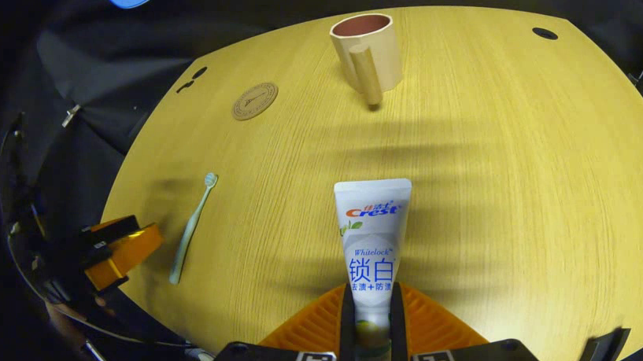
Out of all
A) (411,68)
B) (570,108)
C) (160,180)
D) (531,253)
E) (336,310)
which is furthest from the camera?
(160,180)

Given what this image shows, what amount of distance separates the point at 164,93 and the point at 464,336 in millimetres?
1074

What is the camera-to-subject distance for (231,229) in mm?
289

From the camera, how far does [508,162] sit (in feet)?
0.651

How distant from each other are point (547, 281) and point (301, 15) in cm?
73.5

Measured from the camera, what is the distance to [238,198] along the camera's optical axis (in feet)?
1.009

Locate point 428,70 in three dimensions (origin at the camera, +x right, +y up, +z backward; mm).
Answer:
(143, 176, -300)

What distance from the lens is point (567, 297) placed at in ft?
0.379

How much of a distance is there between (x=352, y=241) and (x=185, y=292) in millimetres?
278

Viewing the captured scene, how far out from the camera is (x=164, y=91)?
2.550 ft

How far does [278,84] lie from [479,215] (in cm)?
38.1

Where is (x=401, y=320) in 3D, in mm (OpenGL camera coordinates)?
(32, -71, -92)

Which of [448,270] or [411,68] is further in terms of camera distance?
[411,68]

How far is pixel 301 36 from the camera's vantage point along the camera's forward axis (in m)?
0.496

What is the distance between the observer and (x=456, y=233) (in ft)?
0.628

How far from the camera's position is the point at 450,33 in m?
0.331

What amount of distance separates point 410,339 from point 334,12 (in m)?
0.681

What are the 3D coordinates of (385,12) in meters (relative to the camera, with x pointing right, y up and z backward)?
(0.122, 0.434, -0.443)

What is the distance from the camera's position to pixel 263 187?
30.0 centimetres

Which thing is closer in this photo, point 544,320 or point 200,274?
point 544,320

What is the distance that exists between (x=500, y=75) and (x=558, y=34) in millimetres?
262

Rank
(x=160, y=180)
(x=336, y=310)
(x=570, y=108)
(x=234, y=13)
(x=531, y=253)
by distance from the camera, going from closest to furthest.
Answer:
(x=336, y=310)
(x=531, y=253)
(x=570, y=108)
(x=160, y=180)
(x=234, y=13)

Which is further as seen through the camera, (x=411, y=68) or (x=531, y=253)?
(x=411, y=68)
